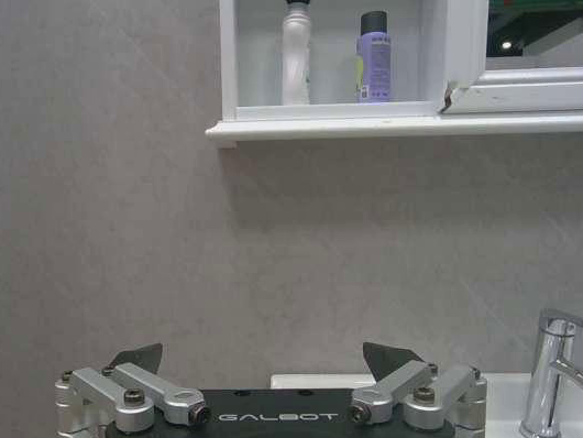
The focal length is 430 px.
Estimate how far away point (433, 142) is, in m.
0.64
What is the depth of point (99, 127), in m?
0.67
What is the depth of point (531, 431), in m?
0.62
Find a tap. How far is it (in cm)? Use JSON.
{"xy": [553, 367], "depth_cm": 58.9}
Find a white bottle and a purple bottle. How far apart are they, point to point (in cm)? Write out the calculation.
White bottle: at (297, 23), depth ≈ 56.7 cm
Purple bottle: at (375, 42), depth ≈ 56.0 cm
Gap across the image ≈ 10.5 cm
Depth gap = 56.7 − 56.0 = 0.7 cm
Straight-line distance = √(gap across the image² + depth gap²) = √(10.5² + 0.7²) = 10.5 cm
